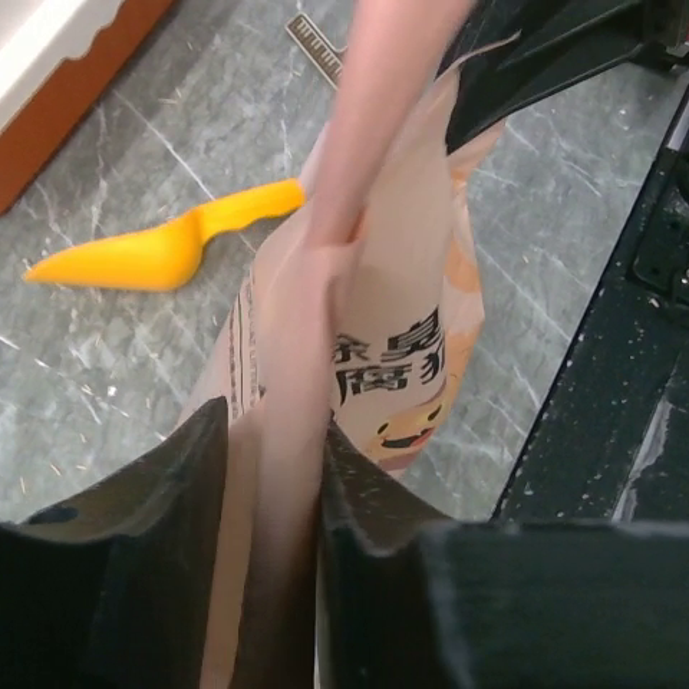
TCP-closest the paper bag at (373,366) or the small ruler at (305,32): The paper bag
the yellow-orange scoop approach-axis distance ahead of gripper: 20 cm
the yellow-orange scoop left/right of gripper: Left
